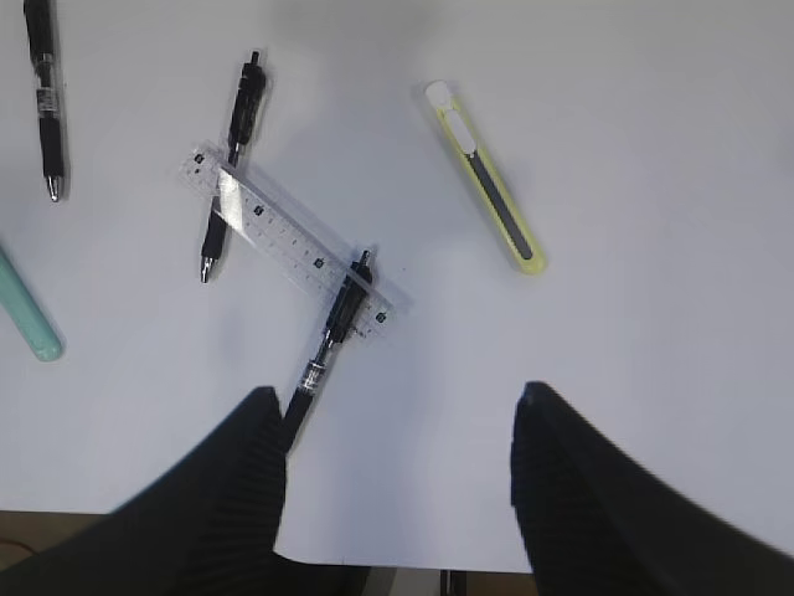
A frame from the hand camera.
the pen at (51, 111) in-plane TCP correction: left: 8.4 inches; up: 0.2 inches
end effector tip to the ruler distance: 10.7 inches
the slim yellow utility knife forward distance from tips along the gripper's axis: 10.0 inches
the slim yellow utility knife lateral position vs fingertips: right: 2.0 inches
